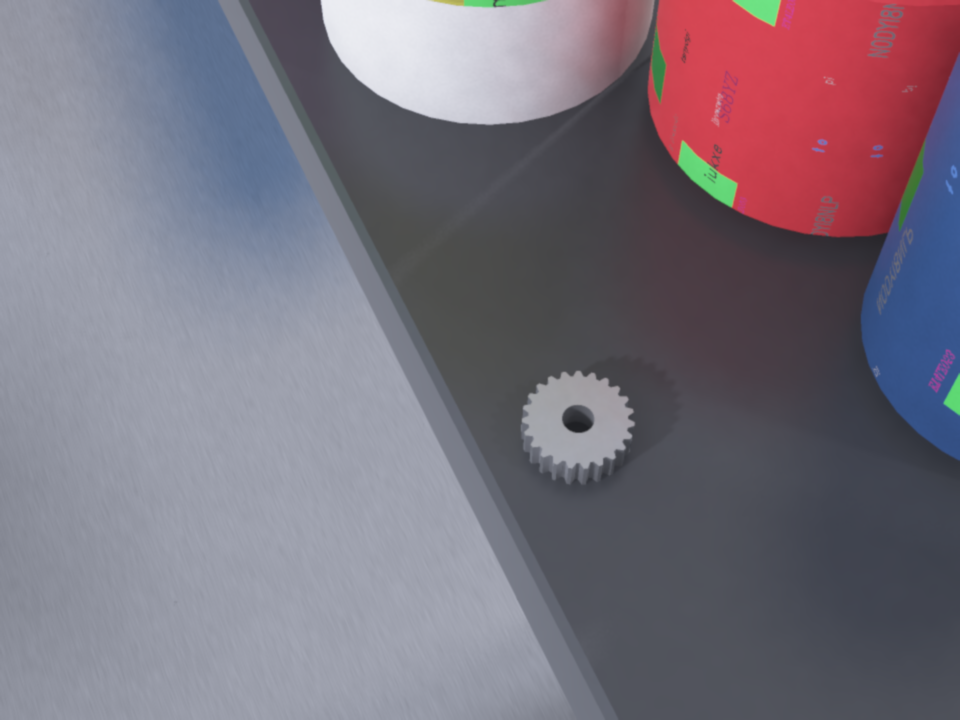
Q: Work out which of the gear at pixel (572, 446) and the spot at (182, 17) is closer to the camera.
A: It's the gear at pixel (572, 446).
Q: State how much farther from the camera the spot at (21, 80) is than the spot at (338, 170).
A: It's 0.916 m farther away.
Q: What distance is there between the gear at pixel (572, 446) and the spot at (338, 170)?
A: Around 0.098 m.
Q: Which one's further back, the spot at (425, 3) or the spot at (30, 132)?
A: The spot at (30, 132) lies farther out.
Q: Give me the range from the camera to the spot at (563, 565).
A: Around 0.299 m.
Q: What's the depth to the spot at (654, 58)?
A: Somewhere near 0.347 m.
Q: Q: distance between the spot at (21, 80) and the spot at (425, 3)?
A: I'd say 1.031 m.
